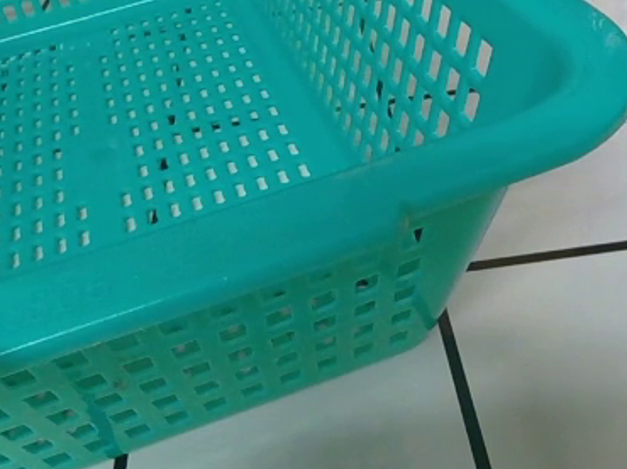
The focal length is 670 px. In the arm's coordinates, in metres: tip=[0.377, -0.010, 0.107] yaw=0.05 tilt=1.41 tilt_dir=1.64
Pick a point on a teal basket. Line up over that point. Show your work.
Teal basket: pixel (260, 220)
Spot straight below the gripper: below the image
Error right in the image ≈ -0.006 m
Error up in the image ≈ 0.027 m
Image right, in the arm's axes = (cos(yaw), sin(yaw)) = (cos(0.05), sin(0.05)) = (0.999, 0.050)
Image up, in the arm's axes = (-sin(yaw), cos(yaw)) = (-0.050, 0.999)
Move = error right × image right + error up × image up = -0.006 × (0.999, 0.050) + 0.027 × (-0.050, 0.999) = (-0.007, 0.027) m
Target = tip + move = (0.377, -0.010) + (-0.007, 0.027) = (0.370, 0.017) m
Distance to move = √((-0.007)² + 0.027²) = 0.028 m
Lined up to begin with (within 0.02 m)? 0.028 ≥ 0.02, so no
